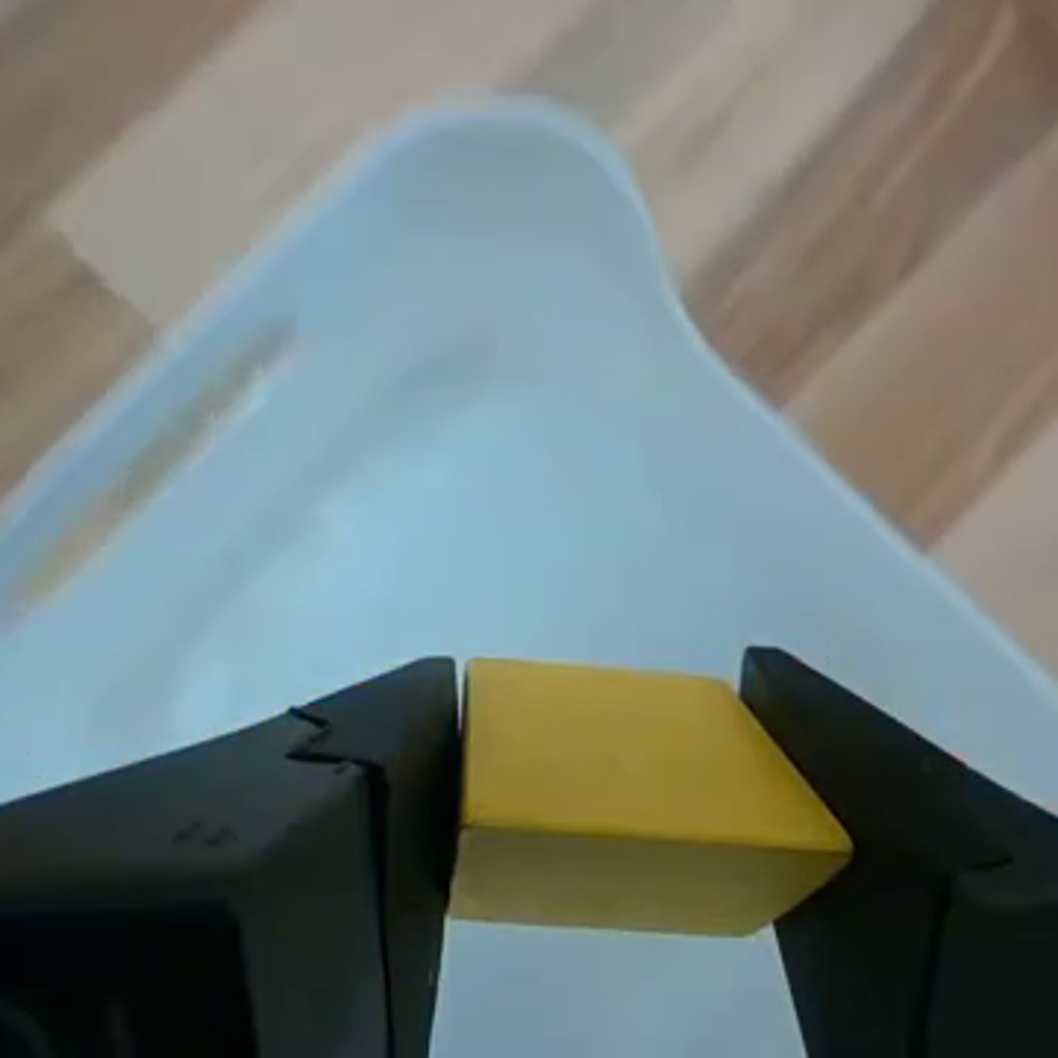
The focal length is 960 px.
Width-wise, the yellow block comes in at 3.0 centimeters.
The distance from the camera to the yellow block is 7.6 centimeters.
